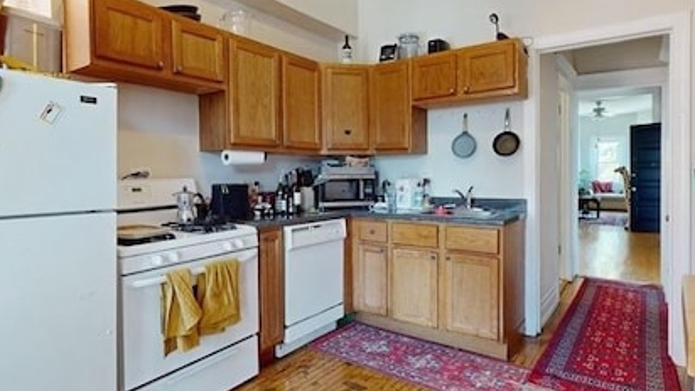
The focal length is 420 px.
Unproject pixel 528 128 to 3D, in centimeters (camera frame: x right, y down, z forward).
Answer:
(139, -51, 303)

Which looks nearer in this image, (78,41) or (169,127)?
(78,41)

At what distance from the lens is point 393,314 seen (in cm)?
315

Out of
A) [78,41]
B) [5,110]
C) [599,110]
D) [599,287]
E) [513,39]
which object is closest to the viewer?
[5,110]

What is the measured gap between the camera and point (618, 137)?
436 inches

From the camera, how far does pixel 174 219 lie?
278 centimetres

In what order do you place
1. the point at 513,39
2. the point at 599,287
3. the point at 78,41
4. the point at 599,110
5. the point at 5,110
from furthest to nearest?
1. the point at 599,110
2. the point at 599,287
3. the point at 513,39
4. the point at 78,41
5. the point at 5,110

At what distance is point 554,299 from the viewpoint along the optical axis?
3.62m

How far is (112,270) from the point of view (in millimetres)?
1859

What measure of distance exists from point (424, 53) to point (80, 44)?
2.41 m

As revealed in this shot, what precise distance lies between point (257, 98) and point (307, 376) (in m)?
1.83

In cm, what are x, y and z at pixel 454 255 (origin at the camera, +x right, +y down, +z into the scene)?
(75, 40, 283)

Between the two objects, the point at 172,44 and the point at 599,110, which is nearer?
the point at 172,44

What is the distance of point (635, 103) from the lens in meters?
8.91

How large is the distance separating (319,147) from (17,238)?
2112mm

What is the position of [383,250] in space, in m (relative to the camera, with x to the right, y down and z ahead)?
(0.30, 0.41, 3.17)

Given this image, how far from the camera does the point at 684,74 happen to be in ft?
7.78

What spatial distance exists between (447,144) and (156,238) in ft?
7.62

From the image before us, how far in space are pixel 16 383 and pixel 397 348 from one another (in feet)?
6.76

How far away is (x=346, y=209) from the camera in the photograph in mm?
3367

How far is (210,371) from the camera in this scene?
2345mm

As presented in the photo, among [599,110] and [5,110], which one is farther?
[599,110]

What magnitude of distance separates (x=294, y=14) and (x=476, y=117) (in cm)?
171
